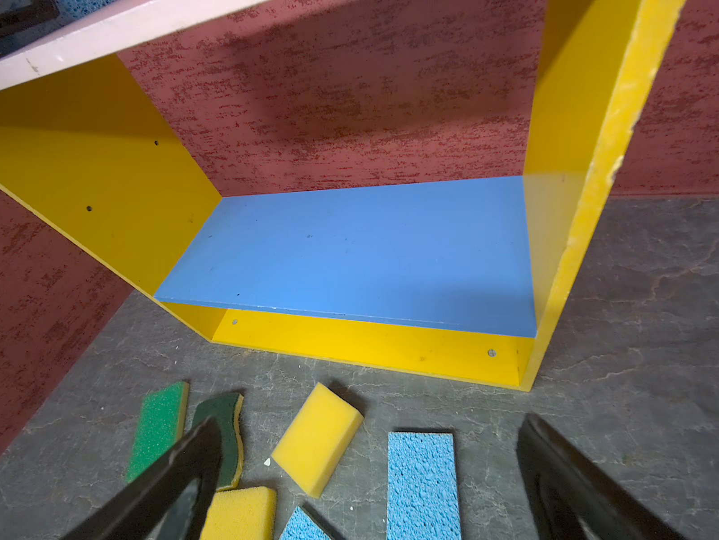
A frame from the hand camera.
Operator: Which has the larger distance to the camera, the spot at (x=85, y=107) or the spot at (x=296, y=103)? Reply in plain English.
Robot: That would be the spot at (x=296, y=103).
Operator: Q: distance between the spot at (x=295, y=257) and the spot at (x=165, y=275)? Reply in plain English.
Robot: Around 213 millimeters, point to point.
Operator: Check which of the spot at (x=90, y=407) and the spot at (x=165, y=275) is farther from the camera. Reply in plain English.
Robot: The spot at (x=90, y=407) is deeper.
Operator: Tell me how far into the scene the spot at (x=151, y=272) sits, measured from the camera. Reply in plain English.
Robot: The spot at (x=151, y=272) sits about 439 millimeters away.
